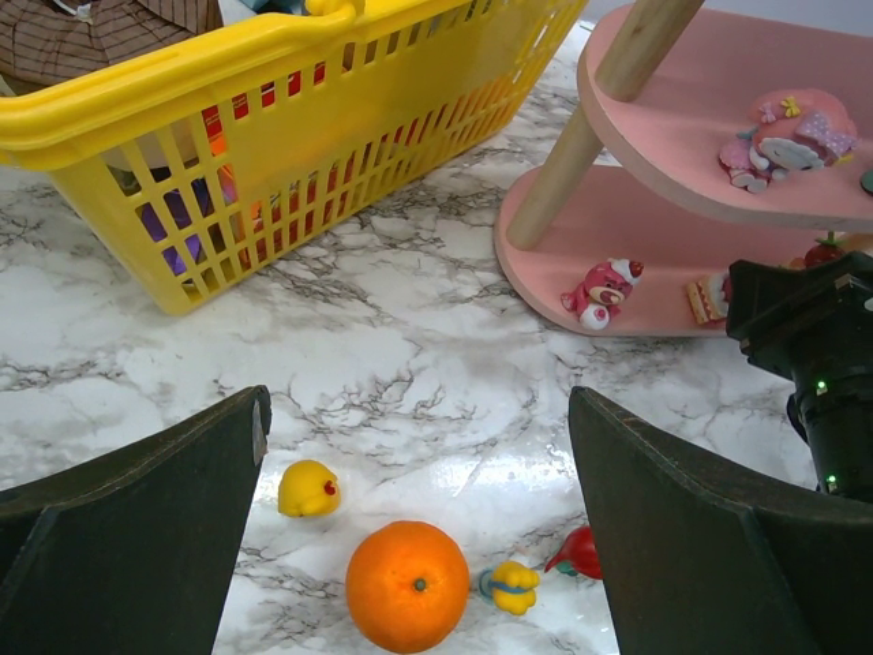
<question>In a photo editor, should I drag the orange ball near (407,586) left or right to bring it horizontally closer to the red toy near (579,553)?</question>
<answer>Right</answer>
<question>An instruction says 'move ___ from the yellow toy near (310,489) to reach the red toy near (579,553)' in the camera's view. Which word would make it wrong, left or right?</question>
<answer>Left</answer>
<question>Looking from the camera, on which side of the yellow toy near (310,489) would you find the yellow-and-blue toy near (508,586), right or left?</question>
<answer>Right</answer>
